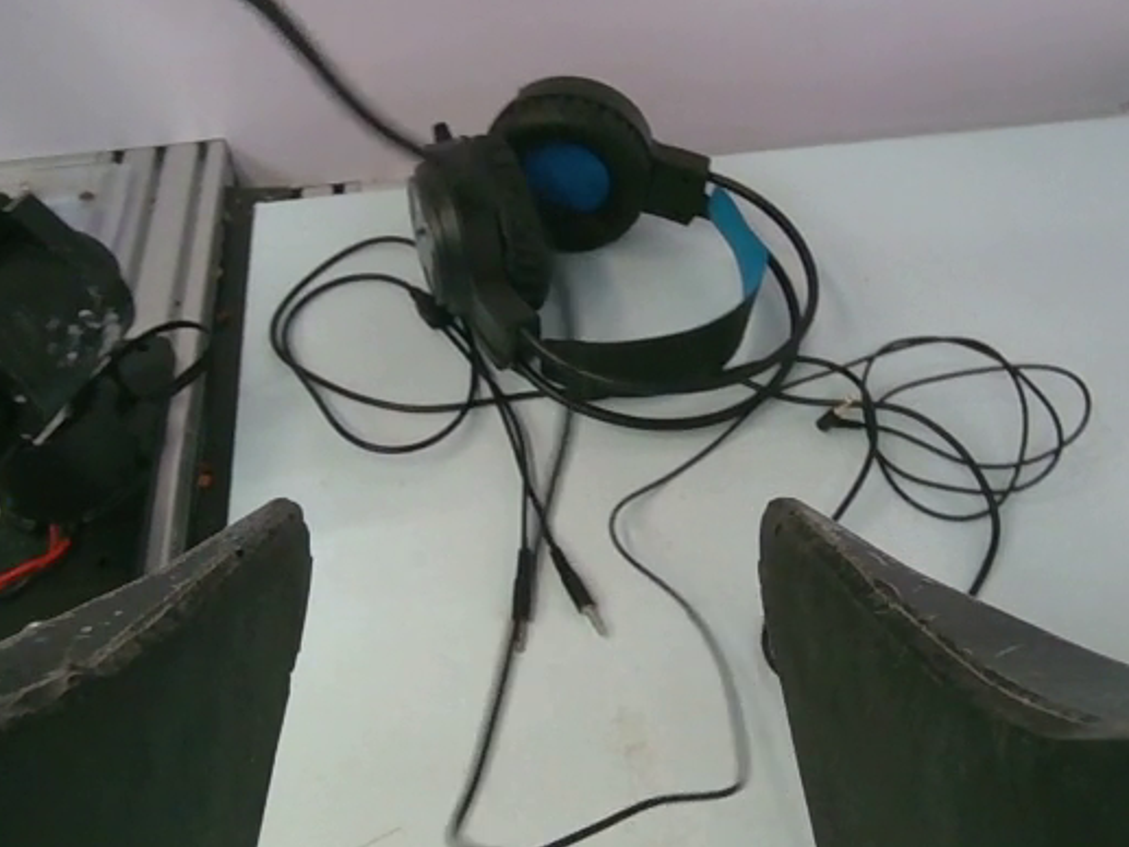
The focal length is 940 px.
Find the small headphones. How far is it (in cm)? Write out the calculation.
Pixel: (490, 230)
Edge pixels: (484, 136), (707, 378)
Apparent span = √((707 − 484)² + (378 − 136)²) = 329 px
Real span ≈ 16.9 cm
Distance = focal length × real span ÷ apparent span = 940 × 16.9 ÷ 329 = 48.3 cm
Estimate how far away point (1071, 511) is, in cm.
43.8
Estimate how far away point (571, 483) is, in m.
0.457
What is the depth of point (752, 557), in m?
0.426
